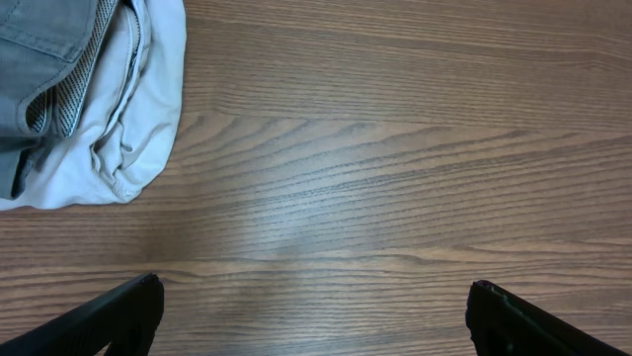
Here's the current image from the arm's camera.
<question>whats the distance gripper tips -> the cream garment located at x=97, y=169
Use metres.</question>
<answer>The gap is 0.199 metres.</answer>
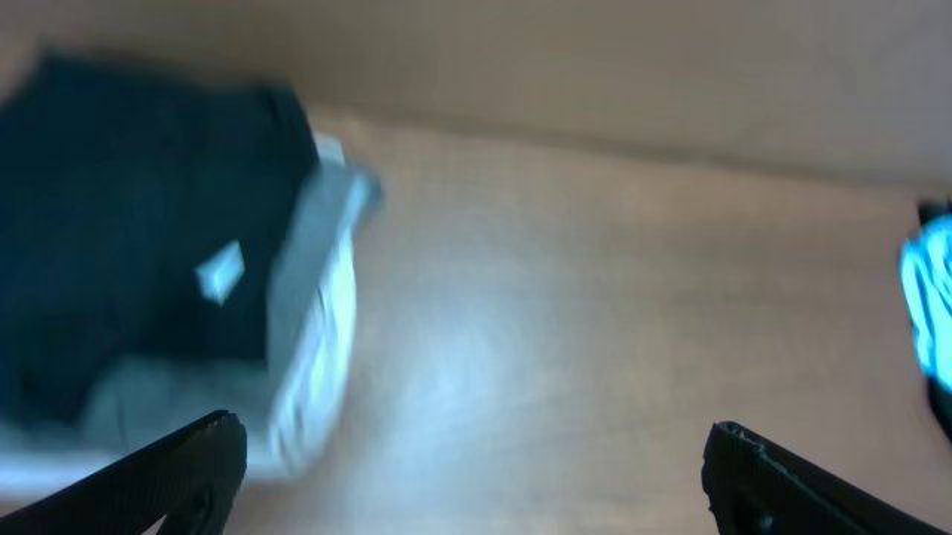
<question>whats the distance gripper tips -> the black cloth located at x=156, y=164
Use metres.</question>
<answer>The gap is 0.275 metres.</answer>
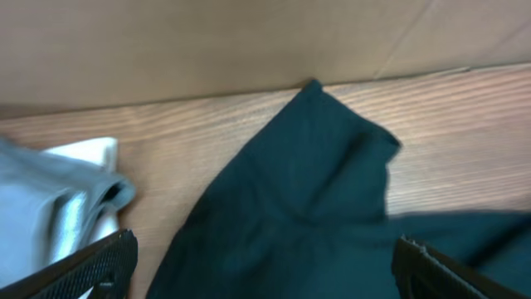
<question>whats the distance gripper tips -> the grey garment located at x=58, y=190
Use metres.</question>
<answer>The gap is 0.166 metres.</answer>
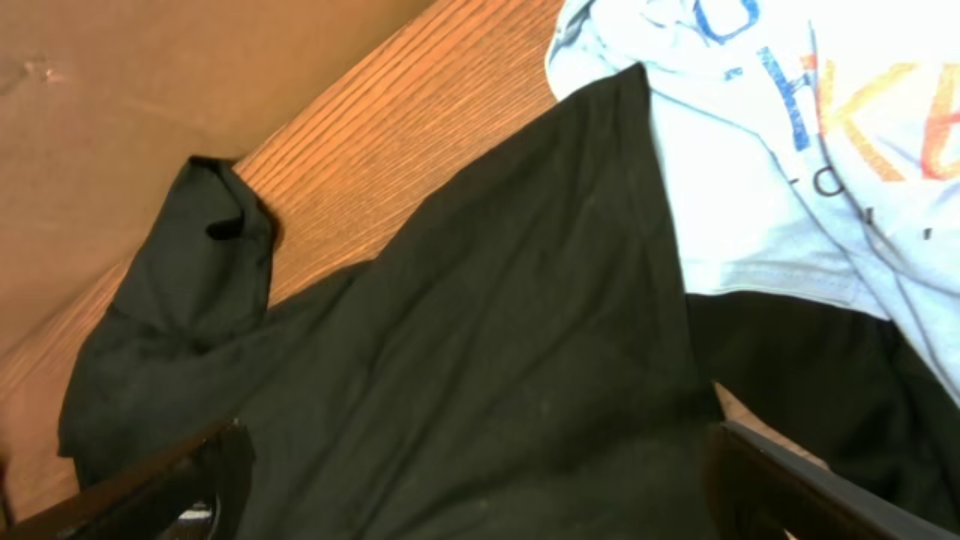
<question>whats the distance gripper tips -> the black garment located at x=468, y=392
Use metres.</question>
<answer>The gap is 0.233 metres.</answer>
